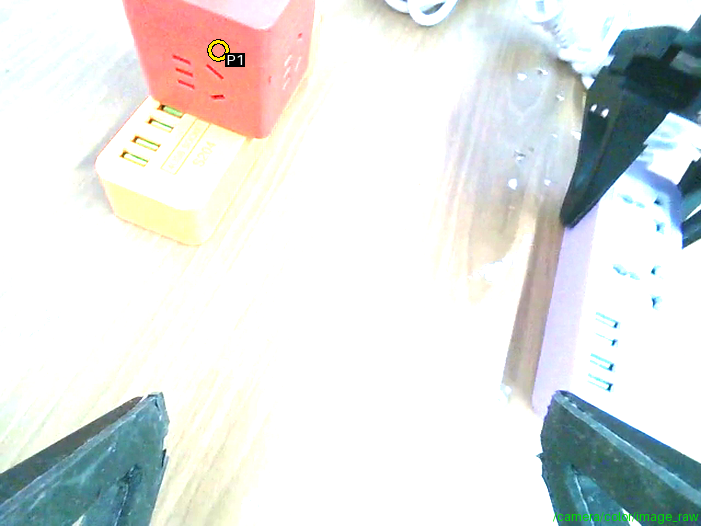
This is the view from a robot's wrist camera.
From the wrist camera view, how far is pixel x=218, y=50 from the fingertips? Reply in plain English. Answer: About 14.2 cm from pixel x=218, y=50.
